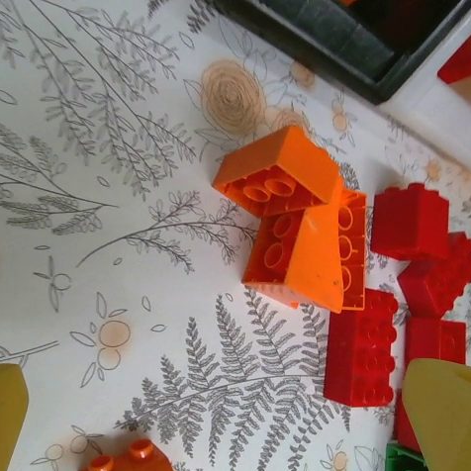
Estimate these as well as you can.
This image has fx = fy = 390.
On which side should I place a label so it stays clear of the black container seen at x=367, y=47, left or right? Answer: left
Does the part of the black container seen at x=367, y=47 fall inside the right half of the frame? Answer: yes
